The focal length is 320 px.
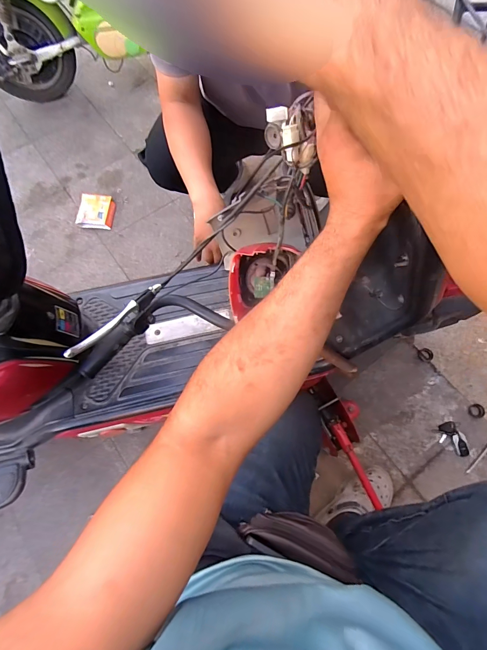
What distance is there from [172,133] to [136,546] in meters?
0.720

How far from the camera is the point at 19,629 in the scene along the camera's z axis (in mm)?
184

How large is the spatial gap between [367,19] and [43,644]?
36.6 cm

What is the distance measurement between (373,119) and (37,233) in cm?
128.6

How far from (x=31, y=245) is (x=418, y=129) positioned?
1.266 metres

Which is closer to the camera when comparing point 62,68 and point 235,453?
point 235,453

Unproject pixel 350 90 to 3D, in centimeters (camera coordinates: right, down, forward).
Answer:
(5.8, -12.6, 17.4)

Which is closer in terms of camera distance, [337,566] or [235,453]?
[235,453]

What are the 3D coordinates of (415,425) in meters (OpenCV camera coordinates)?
(0.507, 0.297, 0.953)

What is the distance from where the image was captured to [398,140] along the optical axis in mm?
173

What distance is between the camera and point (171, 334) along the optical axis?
66.1 centimetres

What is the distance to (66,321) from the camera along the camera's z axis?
0.521 m

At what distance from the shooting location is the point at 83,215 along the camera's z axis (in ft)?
3.785

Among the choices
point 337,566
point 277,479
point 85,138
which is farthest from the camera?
point 85,138

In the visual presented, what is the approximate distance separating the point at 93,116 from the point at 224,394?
1.560 m

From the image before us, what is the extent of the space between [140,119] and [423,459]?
160.1 cm

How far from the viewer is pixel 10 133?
1356 millimetres

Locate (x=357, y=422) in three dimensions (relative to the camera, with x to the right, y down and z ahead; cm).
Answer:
(33.4, 28.4, 94.4)

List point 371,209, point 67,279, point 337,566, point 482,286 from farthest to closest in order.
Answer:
point 67,279
point 337,566
point 371,209
point 482,286

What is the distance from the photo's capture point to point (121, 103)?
4.576 ft

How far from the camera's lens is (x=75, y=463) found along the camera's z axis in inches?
35.20

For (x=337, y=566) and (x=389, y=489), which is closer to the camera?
(x=337, y=566)

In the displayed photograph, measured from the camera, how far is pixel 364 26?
0.160 meters
